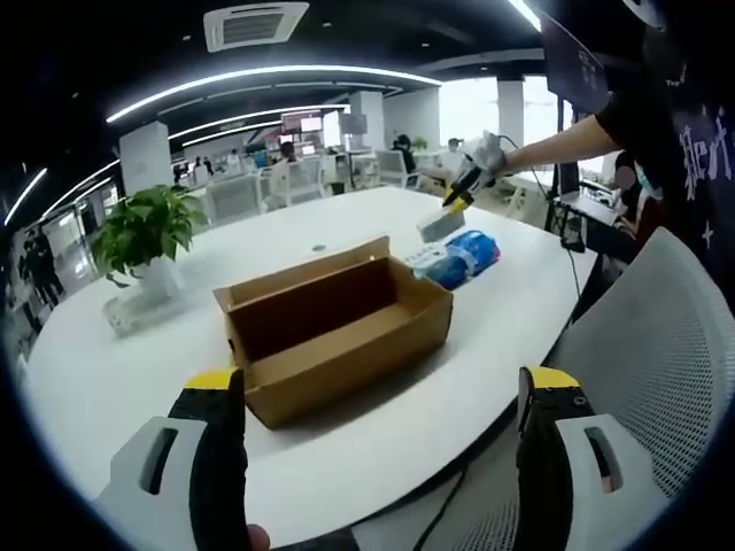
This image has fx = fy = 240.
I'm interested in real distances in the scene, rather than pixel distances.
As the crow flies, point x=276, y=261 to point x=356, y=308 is 0.331 metres.
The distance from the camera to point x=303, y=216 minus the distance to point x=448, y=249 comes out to 0.482 metres.
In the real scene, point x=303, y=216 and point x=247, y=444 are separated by 0.895 metres, point to point.
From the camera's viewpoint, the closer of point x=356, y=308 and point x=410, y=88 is point x=356, y=308.
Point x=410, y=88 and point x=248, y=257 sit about 7.040 metres from each other.
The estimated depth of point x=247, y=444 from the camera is 0.208 metres.
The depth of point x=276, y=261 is 0.628 metres.
